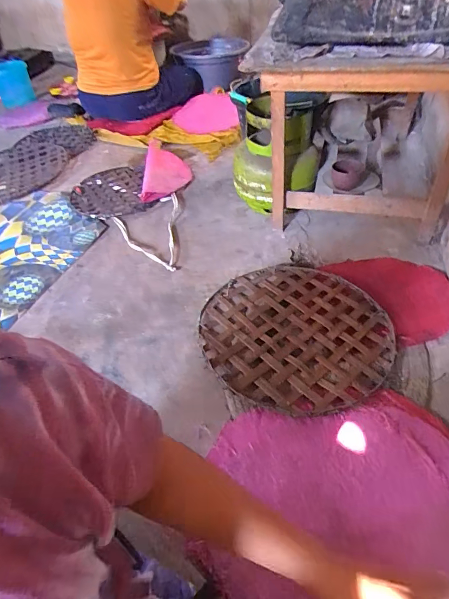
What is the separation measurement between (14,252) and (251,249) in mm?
773

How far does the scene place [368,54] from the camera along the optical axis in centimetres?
78.8

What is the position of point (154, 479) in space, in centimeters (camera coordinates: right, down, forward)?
(-7.1, 18.2, 38.4)

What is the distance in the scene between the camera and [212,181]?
4.760 feet

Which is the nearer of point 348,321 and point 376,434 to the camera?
point 376,434

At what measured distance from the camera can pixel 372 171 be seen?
1.070 meters

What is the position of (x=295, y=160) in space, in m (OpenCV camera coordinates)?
(0.201, -0.393, 1.065)

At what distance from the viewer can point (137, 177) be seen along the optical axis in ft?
5.027

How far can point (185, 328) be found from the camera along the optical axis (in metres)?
0.920

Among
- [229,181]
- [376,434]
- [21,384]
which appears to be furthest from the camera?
[229,181]

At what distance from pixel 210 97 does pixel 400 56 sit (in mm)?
1427

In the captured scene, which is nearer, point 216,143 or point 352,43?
point 352,43

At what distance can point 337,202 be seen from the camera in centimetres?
108.2

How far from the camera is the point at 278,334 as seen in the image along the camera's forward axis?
2.896 feet

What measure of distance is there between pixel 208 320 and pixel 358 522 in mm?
514

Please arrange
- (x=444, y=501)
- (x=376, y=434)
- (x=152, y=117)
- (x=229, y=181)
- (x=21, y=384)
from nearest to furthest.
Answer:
(x=21, y=384) < (x=444, y=501) < (x=376, y=434) < (x=229, y=181) < (x=152, y=117)

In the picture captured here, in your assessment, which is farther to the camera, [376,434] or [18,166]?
[18,166]

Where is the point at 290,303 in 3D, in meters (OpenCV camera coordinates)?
(0.167, 0.009, 0.954)

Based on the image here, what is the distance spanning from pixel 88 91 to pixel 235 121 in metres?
0.907

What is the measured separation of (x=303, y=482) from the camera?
0.642 meters

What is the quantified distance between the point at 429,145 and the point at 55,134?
5.858 ft

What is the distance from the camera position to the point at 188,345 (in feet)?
2.883

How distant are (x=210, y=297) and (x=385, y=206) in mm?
552
